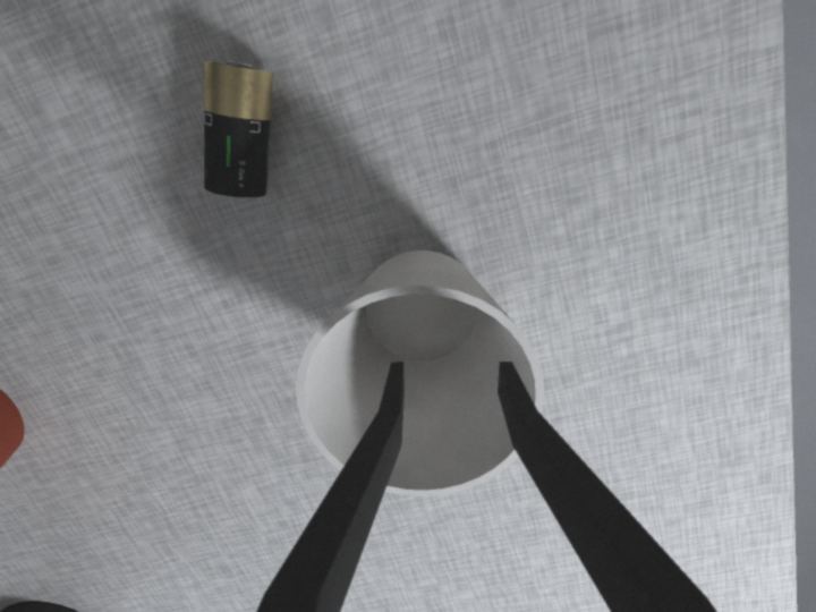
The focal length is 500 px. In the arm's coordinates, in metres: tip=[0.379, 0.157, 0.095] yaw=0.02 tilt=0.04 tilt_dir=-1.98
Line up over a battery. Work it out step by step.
Battery: pixel (236, 128)
Spot straight below the gripper: (443, 283)
Gap right in the picture ≈ -0.083 m
Gap up in the picture ≈ 0.074 m
Picture right, in the arm's axes = (cos(yaw), sin(yaw)) = (cos(0.02), sin(0.02)) = (1.000, 0.020)
Picture up, in the arm's axes = (-sin(yaw), cos(yaw)) = (-0.020, 1.000)
Move = gap right × picture right + gap up × picture up = -0.083 × (1.000, 0.020) + 0.074 × (-0.020, 1.000) = (-0.084, 0.072) m
Goal = tip + move = (0.379, 0.157) + (-0.084, 0.072) = (0.295, 0.229) m
Length of the move = √((-0.084)² + 0.072²) = 0.111 m
Lined up already (within 0.02 m)? 0.111 ≥ 0.02, so no
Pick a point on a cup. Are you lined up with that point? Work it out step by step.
Cup: pixel (438, 373)
Spot straight below the gripper: (443, 283)
Gap right in the picture ≈ -0.002 m
Gap up in the picture ≈ -0.043 m
Picture right, in the arm's axes = (cos(yaw), sin(yaw)) = (cos(0.02), sin(0.02)) = (1.000, 0.020)
Picture up, in the arm's axes = (-sin(yaw), cos(yaw)) = (-0.020, 1.000)
Move = gap right × picture right + gap up × picture up = -0.002 × (1.000, 0.020) + (-0.043) × (-0.020, 1.000) = (-0.001, -0.043) m
Goal = tip + move = (0.379, 0.157) + (-0.001, -0.043) = (0.378, 0.114) m
Length of the move = √((-0.001)² + (-0.043)²) = 0.043 m
Lined up (within 0.02 m)? 0.043 ≥ 0.02, so no
